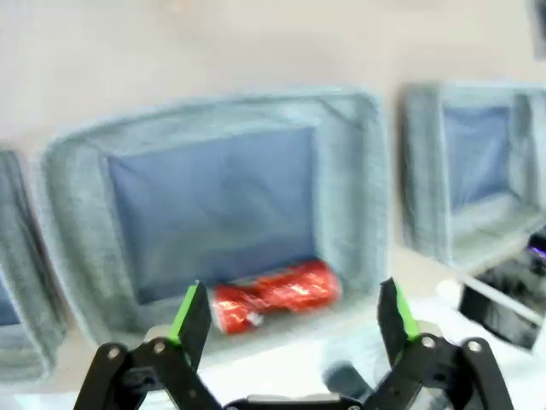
1. Not the pixel distance, the real one: how far is the red can at (x=273, y=295) from the spot at pixel (x=474, y=184), in centimeters? Answer in JSON.
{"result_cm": 34.7}
2. Not the pixel distance, the real one: how far is the spot at pixel (x=304, y=379) from the spot at pixel (x=392, y=109), in centimeters? Answer in JSON.
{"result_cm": 55.5}
3. Not the pixel distance, the real one: how far is the spot at pixel (x=119, y=58) from the spot at pixel (x=235, y=339), in centimeters? Answer in JSON.
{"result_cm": 29.1}
4. Not the pixel distance, the real one: how far is the spot at pixel (x=216, y=283) from the spot at pixel (x=33, y=189), in centimeters? Answer in JSON.
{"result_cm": 21.7}
5. Find the distance between the red can at (x=273, y=295) and the camera. [centimeters] Answer in JSON.
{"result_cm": 29.2}
6. what depth is the spot at pixel (x=304, y=379) at
[centimeters] Answer in JSON.
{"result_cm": 59.7}
